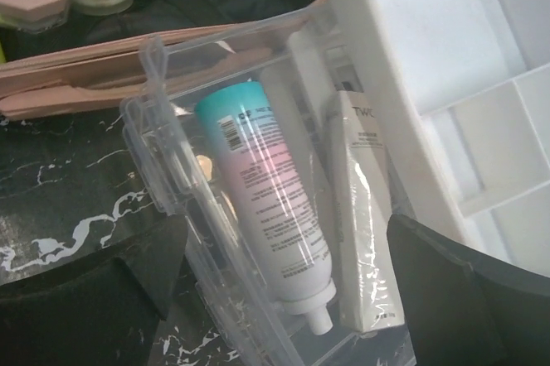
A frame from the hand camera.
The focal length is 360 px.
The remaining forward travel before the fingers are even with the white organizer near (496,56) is 16.0 centimeters.
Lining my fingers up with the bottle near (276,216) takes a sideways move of 0.6 centimeters left.
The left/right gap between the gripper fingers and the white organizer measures 16.0 centimeters right.
